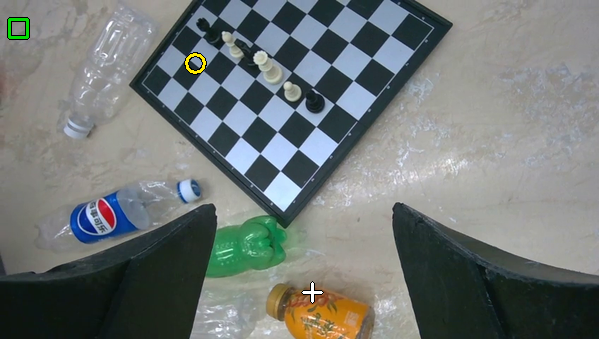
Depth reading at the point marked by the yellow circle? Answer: About 42.6cm.
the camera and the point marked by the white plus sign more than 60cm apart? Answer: No.
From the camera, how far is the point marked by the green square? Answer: About 53.4cm.
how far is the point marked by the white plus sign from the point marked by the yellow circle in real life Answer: About 33.8cm.
